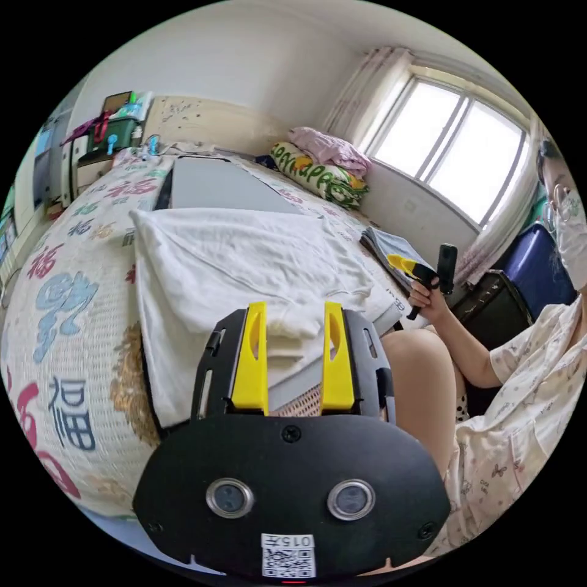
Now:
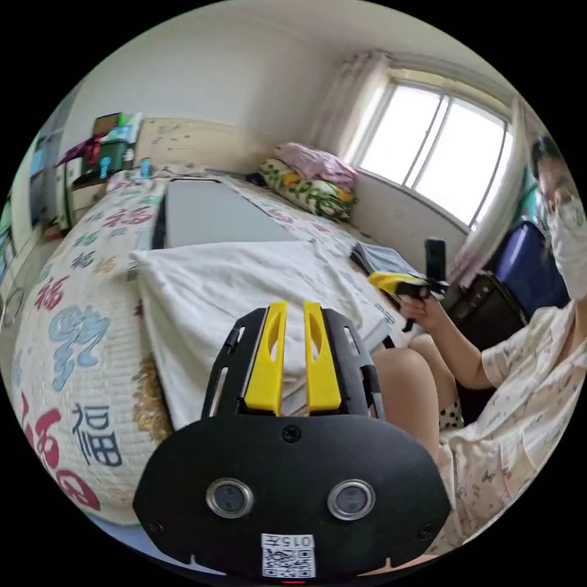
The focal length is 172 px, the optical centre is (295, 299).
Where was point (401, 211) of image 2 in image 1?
[413, 204]
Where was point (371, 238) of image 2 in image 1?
[380, 227]
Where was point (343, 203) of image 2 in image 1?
[354, 191]
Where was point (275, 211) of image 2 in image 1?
[284, 191]
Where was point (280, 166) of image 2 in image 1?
[293, 149]
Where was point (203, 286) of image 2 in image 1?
[201, 246]
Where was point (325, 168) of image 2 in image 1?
[339, 153]
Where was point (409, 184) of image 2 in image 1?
[423, 178]
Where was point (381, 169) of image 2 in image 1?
[395, 160]
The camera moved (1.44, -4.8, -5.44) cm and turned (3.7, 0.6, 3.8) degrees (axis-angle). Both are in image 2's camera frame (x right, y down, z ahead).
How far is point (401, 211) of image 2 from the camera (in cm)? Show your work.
In image 1: (413, 204)
Lens distortion: too large to triangulate
Depth ≈ 182.9 cm
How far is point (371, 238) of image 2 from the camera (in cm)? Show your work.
In image 1: (380, 227)
Lens distortion: too large to triangulate
Depth ≈ 224.1 cm
